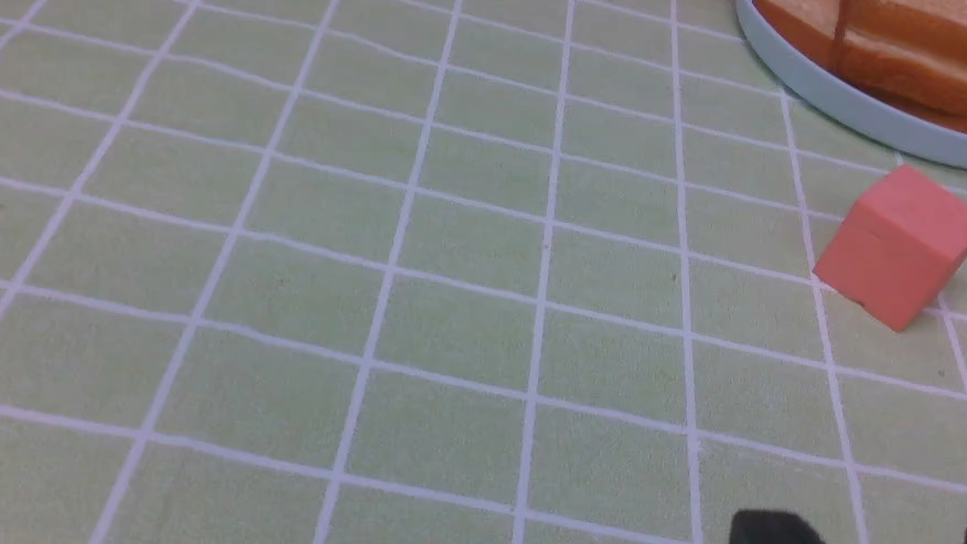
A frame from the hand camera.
What's the grasp width for the salmon cube located at (895, 246)?

3.7 centimeters

